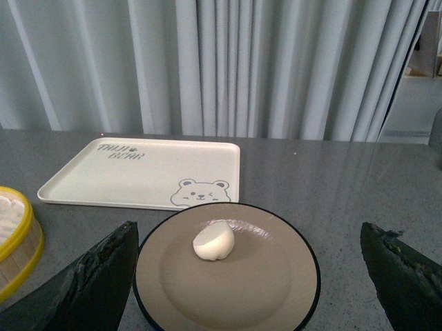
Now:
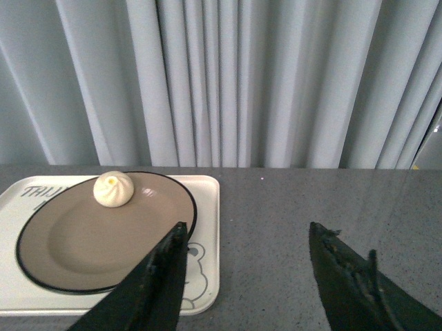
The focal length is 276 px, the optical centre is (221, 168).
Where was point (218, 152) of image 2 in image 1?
[233, 124]
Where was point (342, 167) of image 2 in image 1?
[325, 138]
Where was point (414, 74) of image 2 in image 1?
[374, 70]
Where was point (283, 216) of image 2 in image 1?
[279, 166]
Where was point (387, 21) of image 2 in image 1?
[354, 32]
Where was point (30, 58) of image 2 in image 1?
[105, 52]
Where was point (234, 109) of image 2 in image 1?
[246, 92]
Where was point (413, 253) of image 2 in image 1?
[364, 186]
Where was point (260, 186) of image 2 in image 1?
[263, 149]
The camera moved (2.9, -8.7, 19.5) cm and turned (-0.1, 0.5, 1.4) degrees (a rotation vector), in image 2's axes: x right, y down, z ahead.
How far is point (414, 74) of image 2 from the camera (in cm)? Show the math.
In image 1: (374, 70)
Lens distortion: small
Corrected for the turn = (374, 70) rotated by (0.1, -0.5, -1.4) degrees = (369, 66)
Disparity in x = 369 - 414 = -45 px
Pixels from centre = 369 - 221 = 148 px
Depth = (focal length * move right - pixels from centre * move ahead) / disparity = (276 * 2.9 - 148 * 19.5) / (-45) = (800.4 - 2886) / (-45) = -2085.6 / (-45) = 46.3 cm
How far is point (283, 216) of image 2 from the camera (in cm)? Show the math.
In image 1: (279, 166)
Lens distortion: small
Corrected for the turn = (279, 166) rotated by (0.1, -0.5, -1.4) degrees = (276, 164)
Disparity in y = 164 - 216 = -52 px
Pixels from centre = 164 - 168 = -4 px
Depth = (focal length * move down - pixels from centre * move ahead) / disparity = (276 * (-8.7) - (-4) * 19.5) / (-52) = (-2401.2 - (-78)) / (-52) = -2323.2 / (-52) = 44.7 cm
